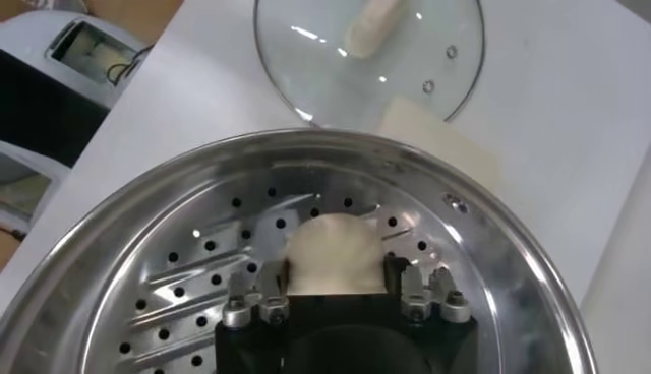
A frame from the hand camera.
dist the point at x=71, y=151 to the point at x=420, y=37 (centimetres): 81.4
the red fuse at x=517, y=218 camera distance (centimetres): red fuse not found
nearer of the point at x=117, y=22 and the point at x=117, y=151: point at x=117, y=151
